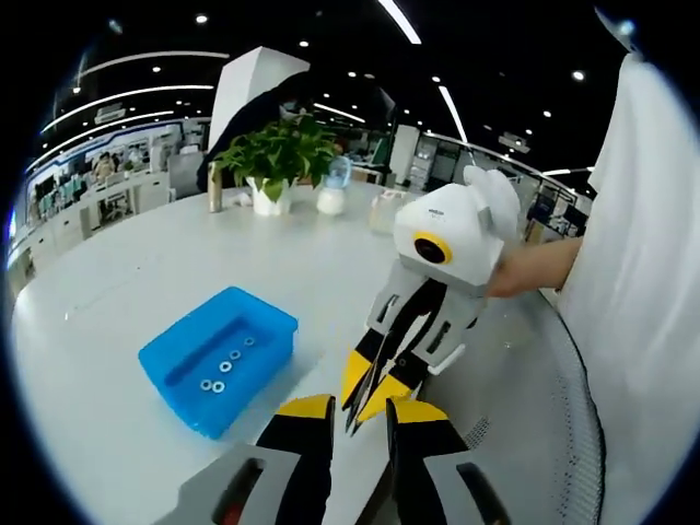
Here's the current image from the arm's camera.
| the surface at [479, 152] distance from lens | 427.2 centimetres |
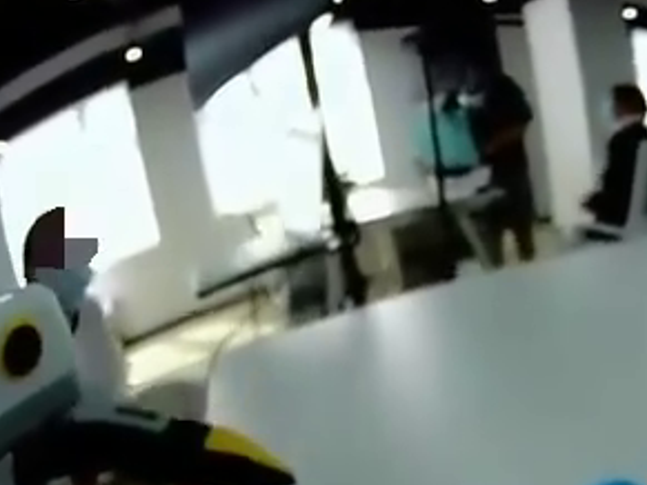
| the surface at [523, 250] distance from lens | 253.1 centimetres |
